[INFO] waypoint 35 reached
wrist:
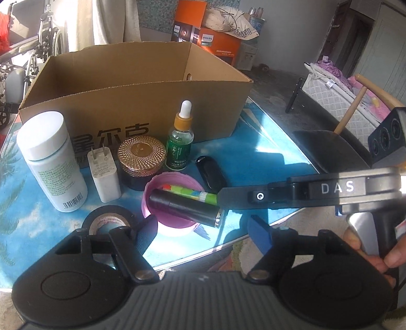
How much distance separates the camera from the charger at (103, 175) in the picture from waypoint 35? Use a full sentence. The depth at the charger at (103, 175) in the picture from waypoint 35 is 0.187 m.
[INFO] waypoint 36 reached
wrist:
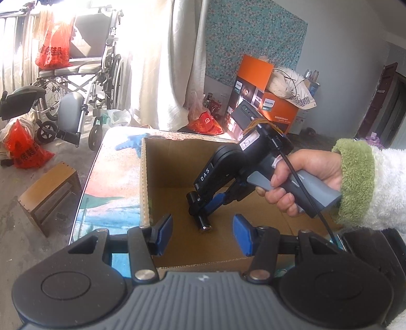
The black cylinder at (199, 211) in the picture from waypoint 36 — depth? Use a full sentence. From where the picture was taken, the black cylinder at (199, 211) in the picture from waypoint 36 is about 0.336 m away.
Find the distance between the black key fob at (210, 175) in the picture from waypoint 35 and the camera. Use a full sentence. The z-distance from the camera to the black key fob at (210, 175) in the picture from waypoint 35 is 0.269 m.
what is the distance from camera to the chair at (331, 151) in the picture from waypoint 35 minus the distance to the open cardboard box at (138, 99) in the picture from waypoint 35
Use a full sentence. Depth-wise, the chair at (331, 151) in the picture from waypoint 35 exceeds the open cardboard box at (138, 99) in the picture from waypoint 35 by 0.350 m.
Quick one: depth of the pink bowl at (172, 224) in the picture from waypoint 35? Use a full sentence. From where the picture was taken, the pink bowl at (172, 224) in the picture from waypoint 35 is about 0.197 m away.
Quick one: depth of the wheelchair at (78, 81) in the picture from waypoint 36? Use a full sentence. The estimated depth of the wheelchair at (78, 81) in the picture from waypoint 36 from the camera is 1.184 m.
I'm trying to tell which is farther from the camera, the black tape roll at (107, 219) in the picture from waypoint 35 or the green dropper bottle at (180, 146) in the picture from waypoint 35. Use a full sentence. Seen from the camera, of the black tape roll at (107, 219) in the picture from waypoint 35 and the green dropper bottle at (180, 146) in the picture from waypoint 35 the further one is the green dropper bottle.
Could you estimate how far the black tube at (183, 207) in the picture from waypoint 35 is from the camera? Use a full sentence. The image puts the black tube at (183, 207) in the picture from waypoint 35 at a depth of 0.199 m.
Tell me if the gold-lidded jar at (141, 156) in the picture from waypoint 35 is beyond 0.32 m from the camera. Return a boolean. false
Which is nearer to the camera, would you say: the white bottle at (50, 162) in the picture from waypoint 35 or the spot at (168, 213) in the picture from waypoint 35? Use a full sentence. Of the white bottle at (50, 162) in the picture from waypoint 35 and the spot at (168, 213) in the picture from waypoint 35, the lower depth value goes to the white bottle at (50, 162) in the picture from waypoint 35.
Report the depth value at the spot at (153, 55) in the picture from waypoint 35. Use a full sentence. The depth at the spot at (153, 55) in the picture from waypoint 35 is 0.375 m.
